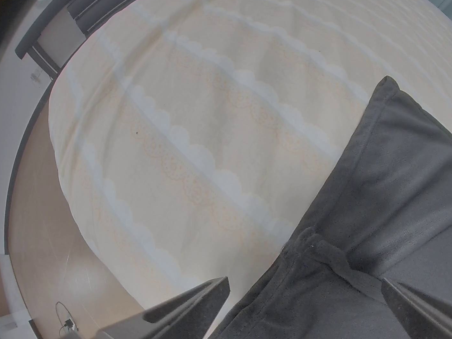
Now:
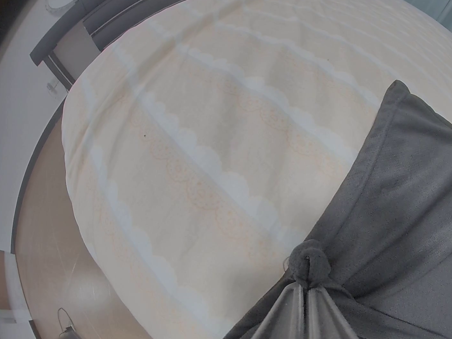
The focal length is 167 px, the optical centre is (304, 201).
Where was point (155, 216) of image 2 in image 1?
[155, 213]
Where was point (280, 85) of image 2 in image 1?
[270, 80]
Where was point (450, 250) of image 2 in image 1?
[425, 241]
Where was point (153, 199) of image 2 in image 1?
[152, 196]
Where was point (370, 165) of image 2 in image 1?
[354, 163]
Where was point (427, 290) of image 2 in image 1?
[400, 276]
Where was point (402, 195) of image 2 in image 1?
[381, 191]
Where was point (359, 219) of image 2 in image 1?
[341, 213]
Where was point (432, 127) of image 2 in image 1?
[418, 125]
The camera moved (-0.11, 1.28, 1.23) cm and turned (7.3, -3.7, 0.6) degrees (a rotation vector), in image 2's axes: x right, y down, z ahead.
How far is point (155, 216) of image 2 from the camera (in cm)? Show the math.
Same point in image 1: (155, 213)
Lens distortion: too large to triangulate
Depth by eye ≈ 9.4 cm
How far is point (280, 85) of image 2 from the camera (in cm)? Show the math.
Same point in image 1: (270, 80)
Lens distortion: too large to triangulate
Depth by eye ≈ 13.5 cm
